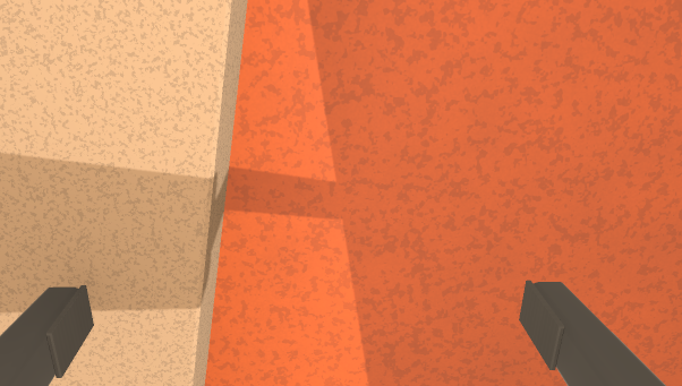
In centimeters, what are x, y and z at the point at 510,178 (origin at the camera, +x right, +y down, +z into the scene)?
(4.7, -0.4, 14.3)

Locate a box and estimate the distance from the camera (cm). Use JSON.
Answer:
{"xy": [37, 155], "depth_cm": 9.7}

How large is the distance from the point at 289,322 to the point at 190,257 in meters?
0.057

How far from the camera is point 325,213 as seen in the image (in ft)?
0.469

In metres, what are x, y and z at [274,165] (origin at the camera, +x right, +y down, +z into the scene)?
(-0.018, -0.007, 0.136)

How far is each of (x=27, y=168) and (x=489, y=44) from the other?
10.8 cm

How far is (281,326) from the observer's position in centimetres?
15.7

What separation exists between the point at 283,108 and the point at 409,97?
3.3 cm

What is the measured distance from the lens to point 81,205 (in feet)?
0.335

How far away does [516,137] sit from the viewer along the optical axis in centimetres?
13.8

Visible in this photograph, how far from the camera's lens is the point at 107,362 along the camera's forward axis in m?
0.118

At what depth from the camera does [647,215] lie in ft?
0.495

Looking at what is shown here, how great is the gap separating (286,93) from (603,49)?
0.081m

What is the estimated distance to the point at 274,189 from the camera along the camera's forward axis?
13.9cm

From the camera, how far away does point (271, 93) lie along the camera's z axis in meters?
0.129
